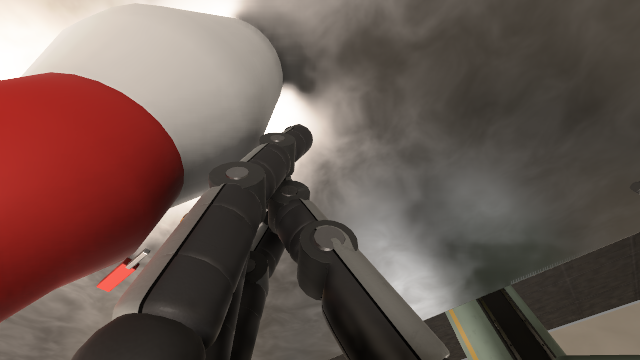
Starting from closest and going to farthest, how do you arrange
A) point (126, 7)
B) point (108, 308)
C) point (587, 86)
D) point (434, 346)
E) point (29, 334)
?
point (434, 346) → point (126, 7) → point (587, 86) → point (108, 308) → point (29, 334)

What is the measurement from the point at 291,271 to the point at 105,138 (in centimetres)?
36.0

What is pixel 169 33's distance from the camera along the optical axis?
8.6 cm

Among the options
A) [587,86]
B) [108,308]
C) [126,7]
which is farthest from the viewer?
[108,308]

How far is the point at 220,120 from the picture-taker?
93 millimetres

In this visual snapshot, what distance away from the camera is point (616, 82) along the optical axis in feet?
0.795

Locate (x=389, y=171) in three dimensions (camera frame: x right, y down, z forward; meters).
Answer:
(0.084, -0.010, 0.287)

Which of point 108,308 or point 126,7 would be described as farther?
point 108,308

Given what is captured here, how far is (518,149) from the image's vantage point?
279 millimetres

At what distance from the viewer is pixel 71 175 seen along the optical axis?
49 mm

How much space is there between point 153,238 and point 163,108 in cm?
32.9

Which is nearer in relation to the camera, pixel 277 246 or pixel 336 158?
pixel 277 246

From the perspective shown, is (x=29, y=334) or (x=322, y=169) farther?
(x=29, y=334)

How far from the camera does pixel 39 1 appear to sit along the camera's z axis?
7.39 inches

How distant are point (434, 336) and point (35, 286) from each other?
0.292 ft

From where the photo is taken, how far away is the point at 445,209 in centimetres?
32.4

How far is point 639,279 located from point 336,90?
3057 mm

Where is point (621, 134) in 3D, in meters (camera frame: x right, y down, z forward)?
(0.350, -0.053, 0.275)

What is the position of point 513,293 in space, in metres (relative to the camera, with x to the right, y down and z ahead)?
(0.603, 0.354, 0.738)

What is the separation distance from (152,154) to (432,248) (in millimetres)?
389

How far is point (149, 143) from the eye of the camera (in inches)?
2.61

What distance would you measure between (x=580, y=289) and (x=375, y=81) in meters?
2.765

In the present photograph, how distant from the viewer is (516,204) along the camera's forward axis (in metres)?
0.325
